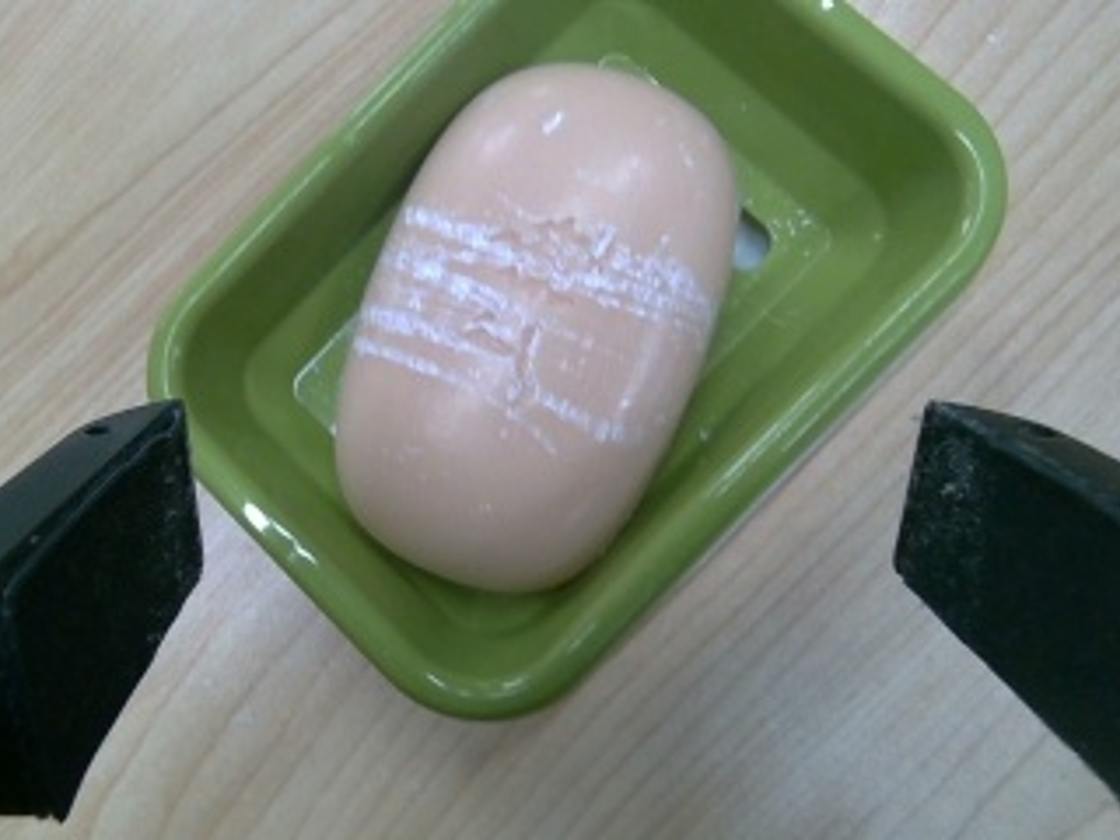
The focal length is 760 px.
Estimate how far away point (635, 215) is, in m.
0.121
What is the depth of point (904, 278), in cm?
12.7
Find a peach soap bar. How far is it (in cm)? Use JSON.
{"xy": [540, 316], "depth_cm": 12.1}
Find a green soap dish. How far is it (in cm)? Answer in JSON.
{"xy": [883, 106], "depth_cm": 12.6}
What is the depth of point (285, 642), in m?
0.160
